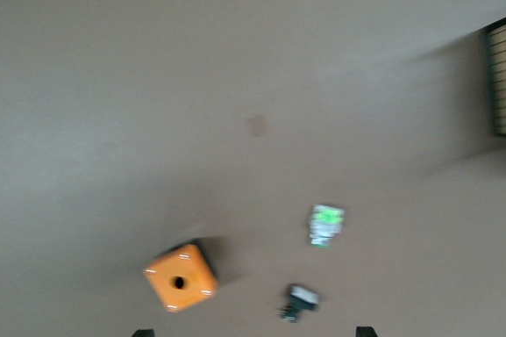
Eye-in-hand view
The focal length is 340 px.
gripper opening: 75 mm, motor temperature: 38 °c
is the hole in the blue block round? the block is orange, but yes, its dark hole looks round
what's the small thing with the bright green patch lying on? a plain greyish surface
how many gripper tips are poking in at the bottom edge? there are two dark tips at the bottom edge.
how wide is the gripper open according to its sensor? 75 mm
how much do we shift the wrist sideways to center the fingers on the orange box at (180, 279)
Use meters. Format: JSON Positive means right. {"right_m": -0.139}
